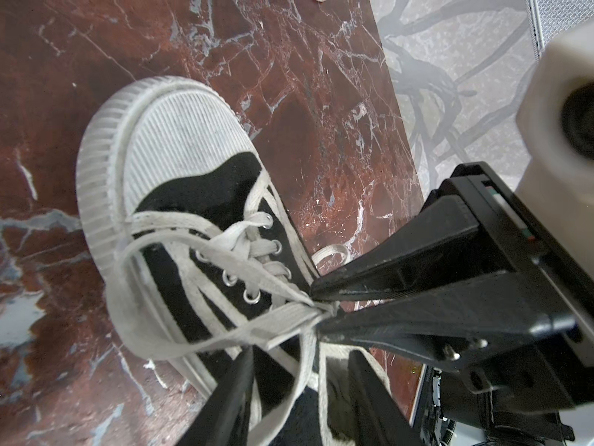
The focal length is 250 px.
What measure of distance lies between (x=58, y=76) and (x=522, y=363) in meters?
0.24

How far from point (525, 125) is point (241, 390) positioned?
0.12 meters

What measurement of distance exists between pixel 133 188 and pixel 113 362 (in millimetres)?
78

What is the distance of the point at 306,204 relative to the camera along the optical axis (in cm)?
23.9

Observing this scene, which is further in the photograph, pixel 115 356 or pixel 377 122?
pixel 377 122

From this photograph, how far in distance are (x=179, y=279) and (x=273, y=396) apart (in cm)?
6.3

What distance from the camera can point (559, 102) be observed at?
67 millimetres

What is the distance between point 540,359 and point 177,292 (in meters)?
0.15

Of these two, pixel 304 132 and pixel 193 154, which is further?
pixel 304 132

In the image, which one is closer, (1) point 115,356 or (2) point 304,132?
(1) point 115,356

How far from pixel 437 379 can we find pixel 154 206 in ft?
1.48

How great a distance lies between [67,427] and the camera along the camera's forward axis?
0.342ft

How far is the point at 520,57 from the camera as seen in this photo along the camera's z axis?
42.7 cm

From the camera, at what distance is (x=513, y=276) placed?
93 millimetres

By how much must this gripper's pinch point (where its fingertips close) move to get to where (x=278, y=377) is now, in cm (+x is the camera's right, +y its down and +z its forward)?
(-0.8, 1.3, 1.7)

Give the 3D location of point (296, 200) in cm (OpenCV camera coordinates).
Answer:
(0.0, -2.0, 22.9)

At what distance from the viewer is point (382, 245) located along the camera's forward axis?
116 mm

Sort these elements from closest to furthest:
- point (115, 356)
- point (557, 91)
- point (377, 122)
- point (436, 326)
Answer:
point (557, 91)
point (436, 326)
point (115, 356)
point (377, 122)

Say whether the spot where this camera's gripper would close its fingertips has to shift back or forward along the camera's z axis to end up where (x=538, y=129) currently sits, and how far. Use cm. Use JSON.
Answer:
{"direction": "back", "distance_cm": 1.9}

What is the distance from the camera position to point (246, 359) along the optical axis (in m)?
0.09

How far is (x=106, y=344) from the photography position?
0.383 ft

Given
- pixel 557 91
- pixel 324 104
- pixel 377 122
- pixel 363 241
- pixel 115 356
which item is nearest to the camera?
pixel 557 91

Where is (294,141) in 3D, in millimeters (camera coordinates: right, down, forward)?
(-2, -73, 238)

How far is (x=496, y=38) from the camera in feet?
1.43

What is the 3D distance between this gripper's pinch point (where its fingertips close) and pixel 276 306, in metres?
0.04

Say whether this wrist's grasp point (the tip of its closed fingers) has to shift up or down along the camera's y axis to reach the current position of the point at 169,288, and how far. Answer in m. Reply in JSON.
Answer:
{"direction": "up", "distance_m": 0.025}

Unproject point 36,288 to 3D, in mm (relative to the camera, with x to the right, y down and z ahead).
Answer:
(-106, 25, 103)
